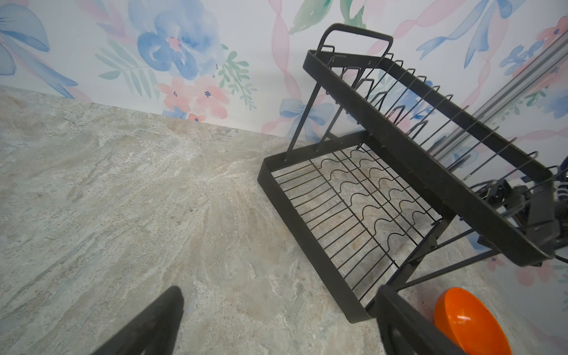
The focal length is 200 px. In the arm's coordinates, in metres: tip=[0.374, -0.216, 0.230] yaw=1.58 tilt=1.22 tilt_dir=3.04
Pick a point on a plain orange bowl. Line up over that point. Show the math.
Plain orange bowl: pixel (464, 319)
Spot straight below the gripper: (223, 345)
Offset right in the picture ≈ 0.406 m
Offset up in the picture ≈ 0.039 m
Picture right, in the arm's axes = (cos(yaw), sin(yaw)) = (cos(1.58), sin(1.58)) = (-0.009, 1.000)
Picture up, in the arm's axes = (-sin(yaw), cos(yaw)) = (-1.000, -0.009)
Move = offset right · picture right + offset up · picture up = 0.406 · (-0.009, 1.000) + 0.039 · (-1.000, -0.009) = (-0.043, 0.406) m
Target = tip + move = (0.374, -0.216) + (-0.043, 0.406) = (0.331, 0.190) m
Distance to move = √((-0.043)² + 0.406²) = 0.408 m
Already lined up (within 0.02 m)? 0.408 ≥ 0.02, so no
